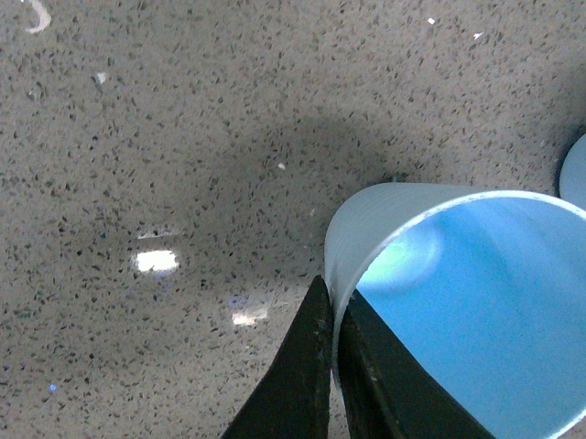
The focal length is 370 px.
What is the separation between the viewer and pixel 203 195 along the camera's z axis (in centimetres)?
16.1

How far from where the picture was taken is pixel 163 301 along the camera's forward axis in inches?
6.47

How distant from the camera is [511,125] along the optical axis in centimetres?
18.7

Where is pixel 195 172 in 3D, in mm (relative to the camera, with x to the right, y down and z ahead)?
(-42, -23, 159)

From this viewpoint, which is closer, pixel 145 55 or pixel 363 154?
pixel 145 55

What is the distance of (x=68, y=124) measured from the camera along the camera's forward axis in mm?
145

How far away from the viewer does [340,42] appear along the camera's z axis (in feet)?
0.54

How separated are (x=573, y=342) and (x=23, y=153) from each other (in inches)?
7.90

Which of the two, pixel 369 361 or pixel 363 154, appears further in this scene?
pixel 363 154

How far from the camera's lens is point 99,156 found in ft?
0.49

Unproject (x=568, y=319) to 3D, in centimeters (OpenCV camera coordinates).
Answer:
(8.1, 2.8, 10.7)

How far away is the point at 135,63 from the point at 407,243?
141 mm

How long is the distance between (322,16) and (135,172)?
4.18 inches

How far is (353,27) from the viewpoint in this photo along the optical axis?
16.4cm

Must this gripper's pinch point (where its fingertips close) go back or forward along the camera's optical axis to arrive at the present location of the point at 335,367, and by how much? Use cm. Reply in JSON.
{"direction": "back", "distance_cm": 1.7}

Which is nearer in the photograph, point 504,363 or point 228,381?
point 504,363

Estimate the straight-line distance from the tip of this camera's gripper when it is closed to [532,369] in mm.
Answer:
68

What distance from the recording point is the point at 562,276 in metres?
0.11

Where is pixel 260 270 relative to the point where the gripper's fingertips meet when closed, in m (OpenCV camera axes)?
(-0.025, 0.003, 0.070)

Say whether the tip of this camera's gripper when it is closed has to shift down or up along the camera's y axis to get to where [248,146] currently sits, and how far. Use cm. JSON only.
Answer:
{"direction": "up", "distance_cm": 5.3}

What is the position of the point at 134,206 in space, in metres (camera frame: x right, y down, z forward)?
(-0.067, -0.008, 0.155)

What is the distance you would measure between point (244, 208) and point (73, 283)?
0.08 metres

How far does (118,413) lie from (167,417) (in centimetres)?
2.2

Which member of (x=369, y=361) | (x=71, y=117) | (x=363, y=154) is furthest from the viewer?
(x=363, y=154)

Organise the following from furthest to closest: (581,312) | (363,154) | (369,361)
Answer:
(363,154)
(581,312)
(369,361)

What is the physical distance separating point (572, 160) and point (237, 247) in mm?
177

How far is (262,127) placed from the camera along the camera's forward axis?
0.530 feet
